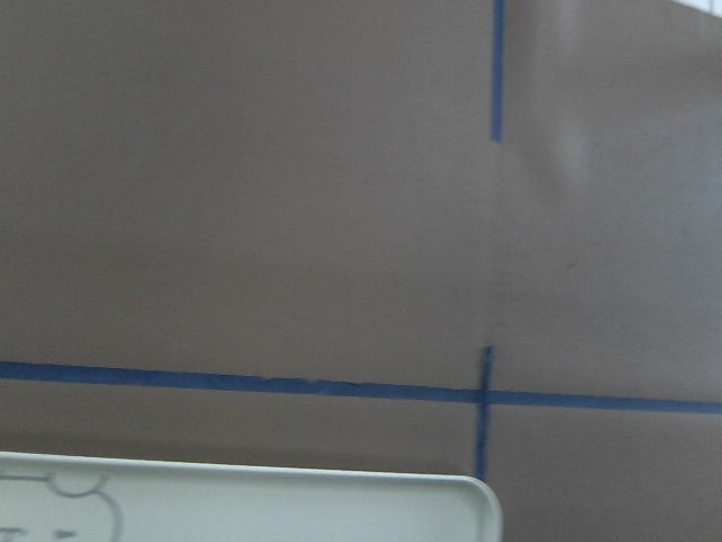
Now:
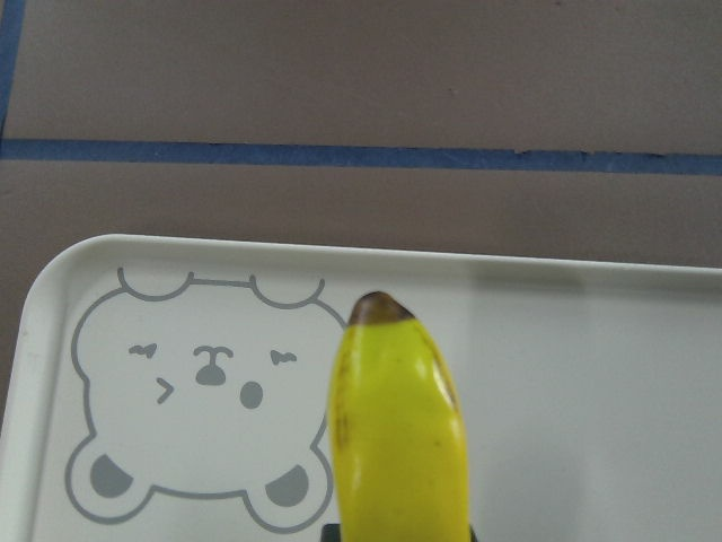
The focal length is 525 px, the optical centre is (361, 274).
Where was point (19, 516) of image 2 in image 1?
out of view
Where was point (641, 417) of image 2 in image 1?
out of view
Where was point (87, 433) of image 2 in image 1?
out of view
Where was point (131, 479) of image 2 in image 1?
out of view
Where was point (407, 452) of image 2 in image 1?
out of view
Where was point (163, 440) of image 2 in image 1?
out of view
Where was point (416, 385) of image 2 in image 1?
out of view
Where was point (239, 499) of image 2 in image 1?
out of view
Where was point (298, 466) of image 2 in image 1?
out of view
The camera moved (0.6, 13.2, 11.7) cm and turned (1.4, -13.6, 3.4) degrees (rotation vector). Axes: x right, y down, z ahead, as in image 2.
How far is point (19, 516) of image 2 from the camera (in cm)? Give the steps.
Match in image 1: out of view, so can't triangulate
Depth ~ 19.7 cm
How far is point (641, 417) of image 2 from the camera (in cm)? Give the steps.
Match in image 1: out of view, so can't triangulate
Depth ~ 21.1 cm
